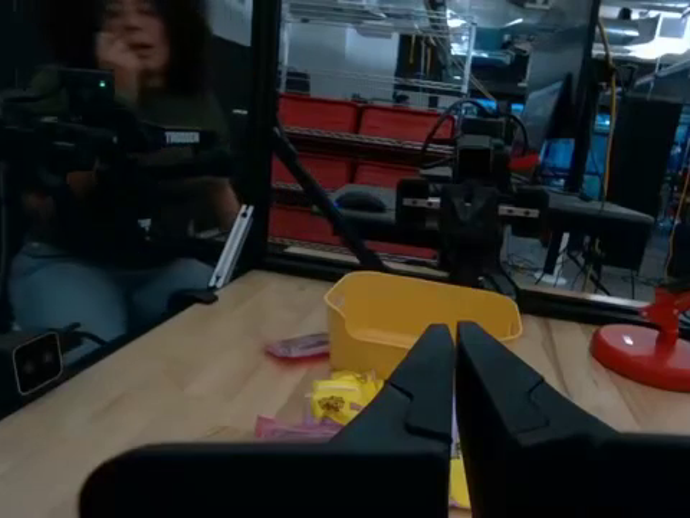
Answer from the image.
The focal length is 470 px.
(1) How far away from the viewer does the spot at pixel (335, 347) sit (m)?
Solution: 0.48
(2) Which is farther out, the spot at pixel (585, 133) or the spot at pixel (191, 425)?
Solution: spot at pixel (585, 133)
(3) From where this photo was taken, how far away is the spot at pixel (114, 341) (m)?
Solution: 0.51
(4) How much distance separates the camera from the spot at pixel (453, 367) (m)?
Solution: 0.08
